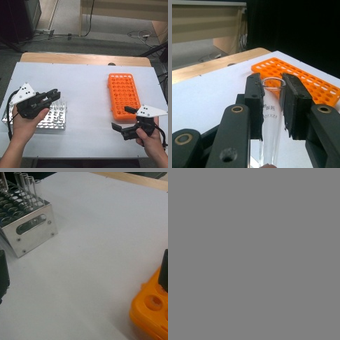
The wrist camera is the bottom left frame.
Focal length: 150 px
Say how far the metal rack located at <16, 217> is from the spot at pixel <140, 262>.
(A) 0.227 m
(B) 0.056 m
(C) 0.090 m
(D) 0.143 m
-> (A) 0.227 m
Find the depth of the spot at pixel <145, 276>.
(A) 0.464 m
(B) 0.244 m
-> (B) 0.244 m
Give the depth of the metal rack located at <16, 217> relative to the camera.
(A) 0.258 m
(B) 0.127 m
(C) 0.524 m
-> (A) 0.258 m
From the camera, how far is the spot at pixel <124, 195>?
(A) 0.416 m
(B) 0.229 m
(C) 0.755 m
-> (A) 0.416 m
How far does the spot at pixel <59, 247> lie from the point of view of this shot?
(A) 0.057 m
(B) 0.174 m
(C) 0.304 m
(D) 0.099 m
-> (C) 0.304 m
The spot at pixel <112, 182> vs the spot at pixel <140, 262>: how much deeper into the scene is the first?
(A) 0.414 m
(B) 0.108 m
(C) 0.211 m
-> (C) 0.211 m
Which object lies further away from the lens, the spot at pixel <7, 285> or the spot at pixel <32, 303>?
(A) the spot at pixel <7, 285>
(B) the spot at pixel <32, 303>
-> (B) the spot at pixel <32, 303>
How distant is the spot at pixel <7, 285> from the spot at pixel <32, 303>?
(A) 0.330 m
(B) 0.161 m
-> (B) 0.161 m
